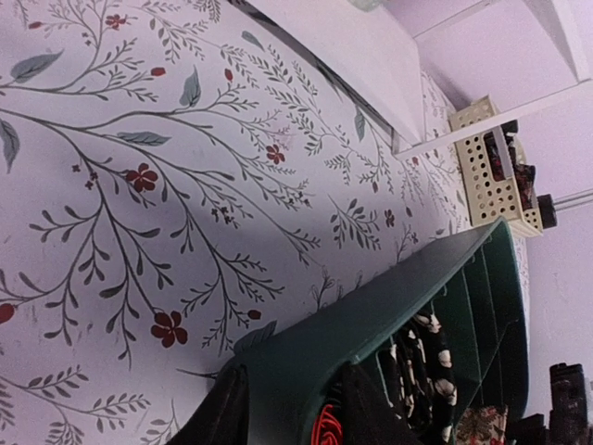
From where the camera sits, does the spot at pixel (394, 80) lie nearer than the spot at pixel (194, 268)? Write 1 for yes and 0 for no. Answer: 0
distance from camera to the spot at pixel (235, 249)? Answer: Roughly 172 mm from the viewpoint.
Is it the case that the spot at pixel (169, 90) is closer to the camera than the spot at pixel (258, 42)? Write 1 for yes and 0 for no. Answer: 1
